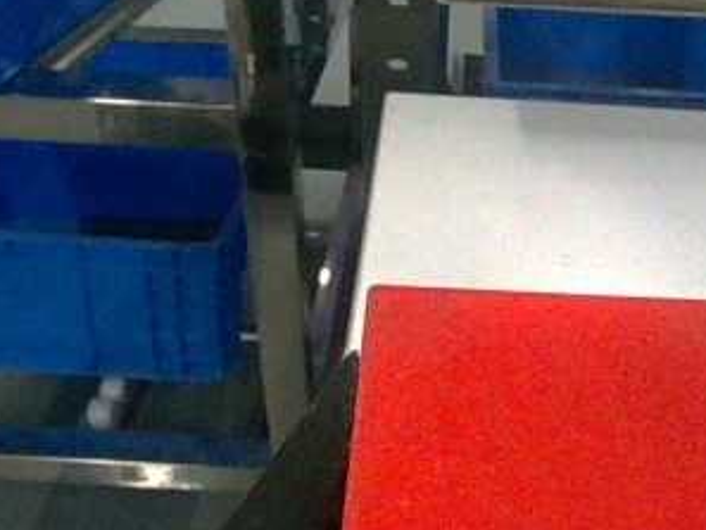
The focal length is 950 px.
Which is the more faraway one, the magnetic block at pixel (581, 512) or pixel (578, 160)?
pixel (578, 160)
Which is the more faraway one, pixel (616, 464) or pixel (685, 224)?
pixel (685, 224)
Which is the more faraway one, pixel (269, 120) or pixel (574, 262)?
pixel (269, 120)
Which is the more faraway one, pixel (619, 245) or pixel (276, 248)?
pixel (276, 248)
Between pixel (685, 224) and the magnetic block at pixel (581, 512), what's the distance?
~41.7 cm
